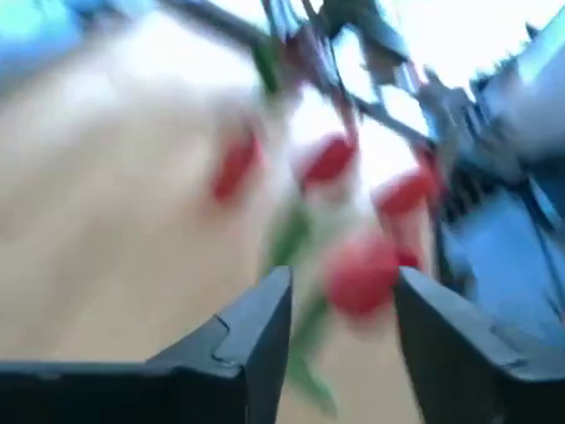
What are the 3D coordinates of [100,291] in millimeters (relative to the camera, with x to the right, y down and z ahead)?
(-193, 84, 436)

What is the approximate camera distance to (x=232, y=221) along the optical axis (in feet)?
1.885

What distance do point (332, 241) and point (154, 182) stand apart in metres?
0.277

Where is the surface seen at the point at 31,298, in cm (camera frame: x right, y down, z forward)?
(-24.4, 8.5, 40.3)

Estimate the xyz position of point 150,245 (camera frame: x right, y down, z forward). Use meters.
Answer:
(-0.159, 0.040, 0.496)

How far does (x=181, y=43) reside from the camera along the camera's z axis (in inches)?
31.19

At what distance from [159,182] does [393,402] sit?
42.4 centimetres

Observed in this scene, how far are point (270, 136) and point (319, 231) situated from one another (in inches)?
8.25

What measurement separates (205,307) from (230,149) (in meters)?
0.216

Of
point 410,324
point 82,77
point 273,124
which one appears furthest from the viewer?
point 273,124

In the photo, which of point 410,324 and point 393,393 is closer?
point 410,324

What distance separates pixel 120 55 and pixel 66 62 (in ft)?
0.302

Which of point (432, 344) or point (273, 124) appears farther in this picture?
point (273, 124)

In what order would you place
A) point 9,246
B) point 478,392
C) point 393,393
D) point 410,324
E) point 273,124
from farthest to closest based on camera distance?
1. point 273,124
2. point 393,393
3. point 9,246
4. point 410,324
5. point 478,392

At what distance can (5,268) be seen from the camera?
0.411m

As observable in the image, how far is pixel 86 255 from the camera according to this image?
0.454m

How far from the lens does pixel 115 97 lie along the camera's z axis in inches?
24.53

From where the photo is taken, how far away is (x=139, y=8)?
79.8 centimetres

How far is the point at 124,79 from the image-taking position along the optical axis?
65.7cm

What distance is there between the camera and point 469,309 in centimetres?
7.7

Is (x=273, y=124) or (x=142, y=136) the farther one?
(x=273, y=124)

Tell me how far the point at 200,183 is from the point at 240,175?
61 mm

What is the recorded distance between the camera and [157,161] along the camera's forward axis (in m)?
0.582
